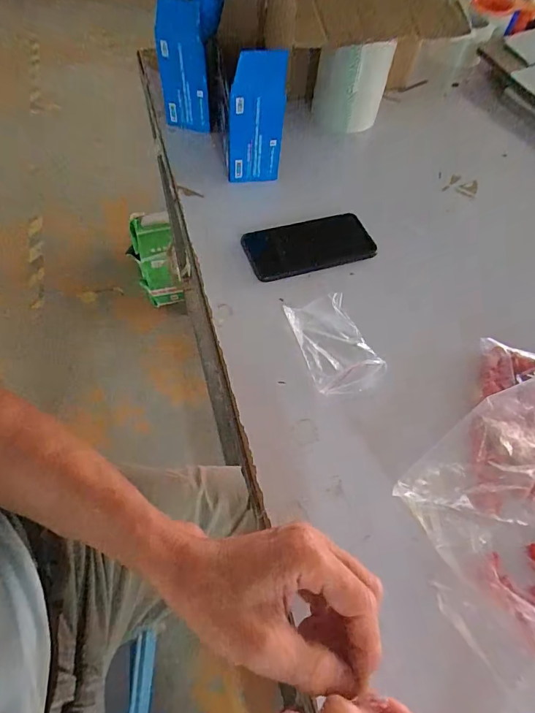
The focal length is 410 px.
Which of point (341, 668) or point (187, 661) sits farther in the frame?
point (187, 661)

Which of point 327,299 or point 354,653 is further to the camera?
point 327,299

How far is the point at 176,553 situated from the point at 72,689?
0.219 metres

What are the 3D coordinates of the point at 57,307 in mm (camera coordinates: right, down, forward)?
(-761, -179, 1492)

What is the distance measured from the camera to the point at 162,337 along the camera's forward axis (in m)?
1.369

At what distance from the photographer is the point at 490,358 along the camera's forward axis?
44.0cm

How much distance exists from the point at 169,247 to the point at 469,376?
40.58 inches

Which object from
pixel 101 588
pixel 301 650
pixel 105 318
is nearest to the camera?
pixel 301 650

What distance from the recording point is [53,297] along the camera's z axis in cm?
157.8

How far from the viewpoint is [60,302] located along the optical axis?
5.039 feet

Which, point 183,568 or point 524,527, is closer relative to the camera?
point 183,568

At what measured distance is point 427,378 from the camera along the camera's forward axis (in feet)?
1.458

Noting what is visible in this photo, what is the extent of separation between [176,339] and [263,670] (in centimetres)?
118.7

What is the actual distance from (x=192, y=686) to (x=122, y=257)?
4.250ft

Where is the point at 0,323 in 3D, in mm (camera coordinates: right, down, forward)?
(-939, -117, 1449)

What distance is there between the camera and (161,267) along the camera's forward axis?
52.38 inches

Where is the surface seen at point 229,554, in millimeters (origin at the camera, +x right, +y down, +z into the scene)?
(-23, 118, 244)

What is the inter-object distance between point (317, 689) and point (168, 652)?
86.1 centimetres

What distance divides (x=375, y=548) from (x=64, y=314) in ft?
4.766

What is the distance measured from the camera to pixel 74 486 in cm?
28.3

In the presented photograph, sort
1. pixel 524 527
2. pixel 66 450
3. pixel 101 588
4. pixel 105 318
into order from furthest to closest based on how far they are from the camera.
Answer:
1. pixel 105 318
2. pixel 101 588
3. pixel 524 527
4. pixel 66 450

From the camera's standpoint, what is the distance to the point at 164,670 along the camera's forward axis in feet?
2.922

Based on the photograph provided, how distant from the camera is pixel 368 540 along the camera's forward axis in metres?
0.345
